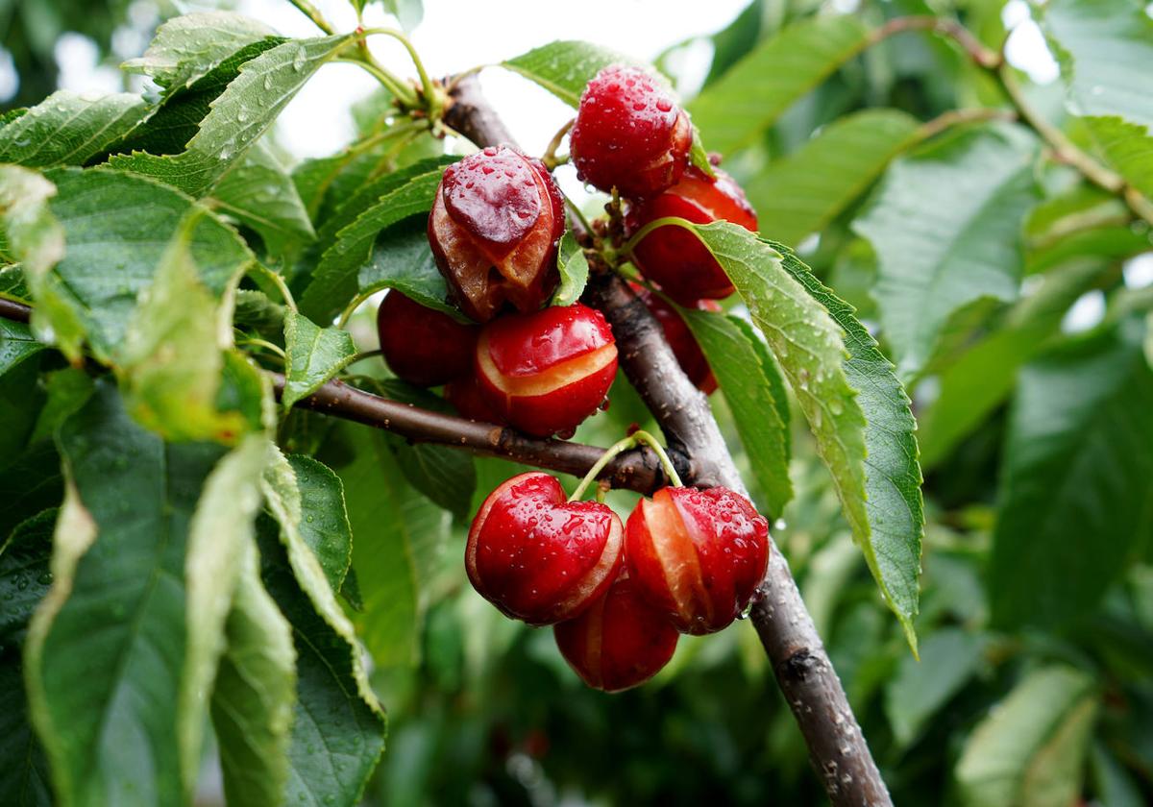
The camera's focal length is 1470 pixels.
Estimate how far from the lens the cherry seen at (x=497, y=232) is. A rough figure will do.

23 centimetres

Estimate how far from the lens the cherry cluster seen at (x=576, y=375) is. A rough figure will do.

23 centimetres

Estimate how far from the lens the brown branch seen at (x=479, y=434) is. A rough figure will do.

24 centimetres

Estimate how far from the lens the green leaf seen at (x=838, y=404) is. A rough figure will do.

21 centimetres

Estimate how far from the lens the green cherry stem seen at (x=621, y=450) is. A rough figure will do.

24 centimetres

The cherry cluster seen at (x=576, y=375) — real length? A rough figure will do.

10 centimetres

